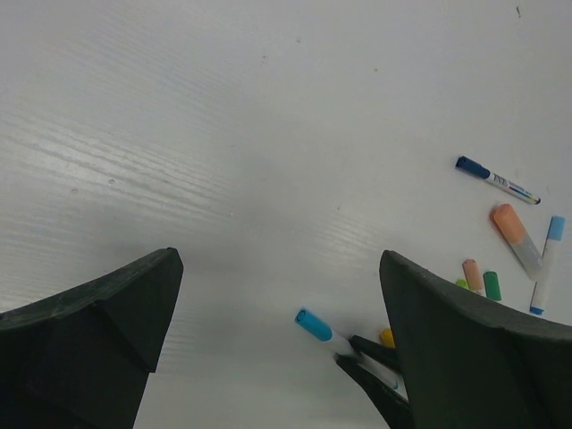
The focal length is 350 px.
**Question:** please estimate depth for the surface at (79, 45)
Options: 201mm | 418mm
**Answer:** 201mm

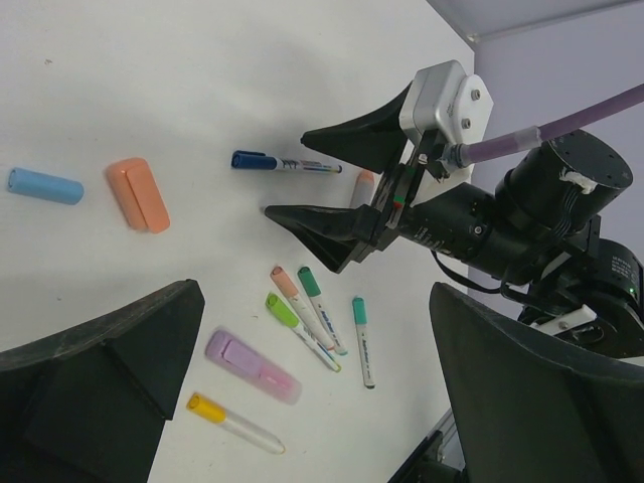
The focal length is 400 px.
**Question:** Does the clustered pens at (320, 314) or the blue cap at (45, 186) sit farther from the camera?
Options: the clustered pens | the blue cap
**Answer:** the clustered pens

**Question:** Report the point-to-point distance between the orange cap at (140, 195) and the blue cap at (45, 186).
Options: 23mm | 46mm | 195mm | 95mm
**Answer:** 46mm

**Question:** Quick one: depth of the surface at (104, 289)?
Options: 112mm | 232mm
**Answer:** 232mm

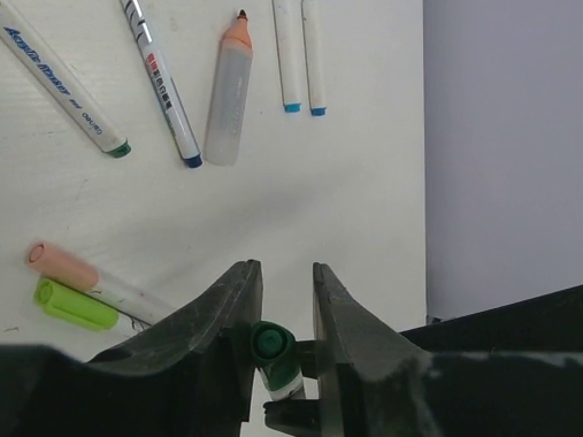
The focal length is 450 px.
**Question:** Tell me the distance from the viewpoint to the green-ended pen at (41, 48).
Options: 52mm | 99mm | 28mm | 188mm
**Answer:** 188mm

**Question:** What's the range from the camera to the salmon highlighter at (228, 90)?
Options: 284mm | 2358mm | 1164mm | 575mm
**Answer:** 284mm

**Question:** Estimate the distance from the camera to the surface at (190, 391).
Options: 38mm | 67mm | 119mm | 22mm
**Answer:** 67mm

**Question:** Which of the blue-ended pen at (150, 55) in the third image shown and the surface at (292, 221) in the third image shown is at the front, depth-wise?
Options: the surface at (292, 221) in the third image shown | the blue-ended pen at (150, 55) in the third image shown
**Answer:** the blue-ended pen at (150, 55) in the third image shown

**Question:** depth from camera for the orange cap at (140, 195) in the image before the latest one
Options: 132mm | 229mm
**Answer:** 229mm

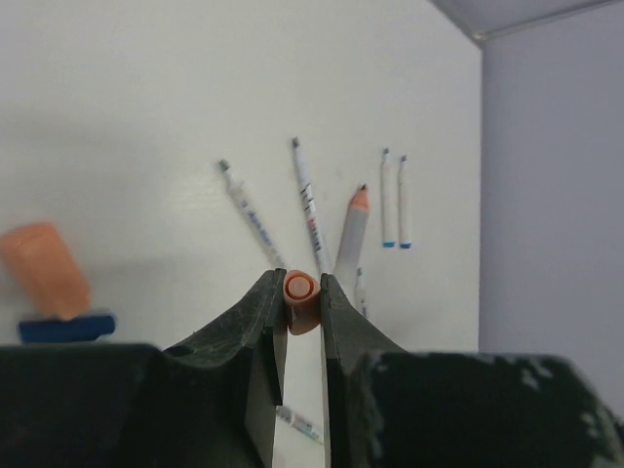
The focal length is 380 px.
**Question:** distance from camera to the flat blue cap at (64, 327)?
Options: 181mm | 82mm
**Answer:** 181mm

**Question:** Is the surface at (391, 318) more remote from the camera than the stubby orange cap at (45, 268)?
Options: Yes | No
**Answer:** Yes

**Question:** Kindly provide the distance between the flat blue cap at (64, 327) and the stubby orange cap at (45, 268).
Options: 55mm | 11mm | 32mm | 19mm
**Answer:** 32mm

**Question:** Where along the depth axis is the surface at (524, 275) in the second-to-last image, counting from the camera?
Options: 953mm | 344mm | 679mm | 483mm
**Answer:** 679mm

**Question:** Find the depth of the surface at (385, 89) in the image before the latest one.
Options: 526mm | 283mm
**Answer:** 526mm

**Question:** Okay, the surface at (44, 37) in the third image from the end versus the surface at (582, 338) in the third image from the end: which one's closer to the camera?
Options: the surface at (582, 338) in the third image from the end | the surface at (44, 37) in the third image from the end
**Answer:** the surface at (44, 37) in the third image from the end

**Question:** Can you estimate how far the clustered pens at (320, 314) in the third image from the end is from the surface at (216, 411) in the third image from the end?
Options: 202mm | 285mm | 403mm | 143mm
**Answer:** 143mm

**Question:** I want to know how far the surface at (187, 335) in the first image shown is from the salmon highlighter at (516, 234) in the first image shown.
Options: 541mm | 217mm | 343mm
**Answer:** 343mm

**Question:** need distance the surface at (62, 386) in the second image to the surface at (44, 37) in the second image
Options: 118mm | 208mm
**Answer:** 208mm

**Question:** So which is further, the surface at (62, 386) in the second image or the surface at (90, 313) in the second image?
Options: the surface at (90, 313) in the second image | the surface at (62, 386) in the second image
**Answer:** the surface at (90, 313) in the second image

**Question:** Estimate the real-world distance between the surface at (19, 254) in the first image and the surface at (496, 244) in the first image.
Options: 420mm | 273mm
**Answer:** 420mm

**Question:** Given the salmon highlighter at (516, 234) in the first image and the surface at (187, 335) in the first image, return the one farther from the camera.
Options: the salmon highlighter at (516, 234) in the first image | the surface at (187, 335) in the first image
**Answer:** the salmon highlighter at (516, 234) in the first image

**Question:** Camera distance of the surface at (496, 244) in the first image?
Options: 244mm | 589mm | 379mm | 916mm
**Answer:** 379mm

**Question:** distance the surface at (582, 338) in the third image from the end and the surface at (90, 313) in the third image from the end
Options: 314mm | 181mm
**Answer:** 314mm

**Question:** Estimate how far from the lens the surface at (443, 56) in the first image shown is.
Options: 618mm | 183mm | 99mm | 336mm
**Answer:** 336mm

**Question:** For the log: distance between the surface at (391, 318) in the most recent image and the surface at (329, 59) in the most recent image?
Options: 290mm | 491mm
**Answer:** 290mm

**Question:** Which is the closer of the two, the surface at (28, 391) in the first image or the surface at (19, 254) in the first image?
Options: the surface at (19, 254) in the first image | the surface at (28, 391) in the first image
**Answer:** the surface at (28, 391) in the first image

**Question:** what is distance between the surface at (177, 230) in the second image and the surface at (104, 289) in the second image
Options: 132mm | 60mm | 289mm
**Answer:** 60mm

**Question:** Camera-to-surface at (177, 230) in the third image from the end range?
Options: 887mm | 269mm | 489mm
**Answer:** 269mm

